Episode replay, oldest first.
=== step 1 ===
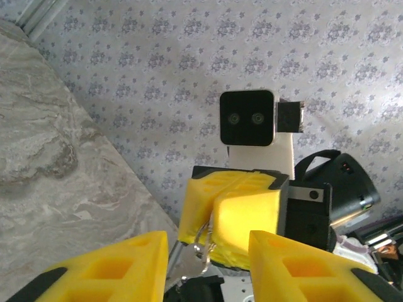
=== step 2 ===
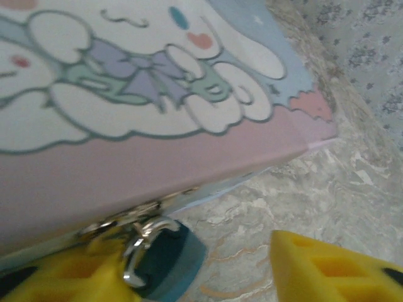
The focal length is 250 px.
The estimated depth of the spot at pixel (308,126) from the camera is 82 millimeters.
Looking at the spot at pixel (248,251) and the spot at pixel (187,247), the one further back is the spot at pixel (248,251).
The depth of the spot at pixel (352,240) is 208 millimeters.
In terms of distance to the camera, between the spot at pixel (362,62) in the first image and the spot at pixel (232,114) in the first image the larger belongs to the spot at pixel (362,62) in the first image.
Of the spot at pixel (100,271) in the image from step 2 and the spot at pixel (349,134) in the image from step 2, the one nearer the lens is the spot at pixel (100,271) in the image from step 2.
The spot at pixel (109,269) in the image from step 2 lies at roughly 63 millimeters from the camera.
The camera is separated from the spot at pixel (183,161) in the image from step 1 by 716 millimeters.
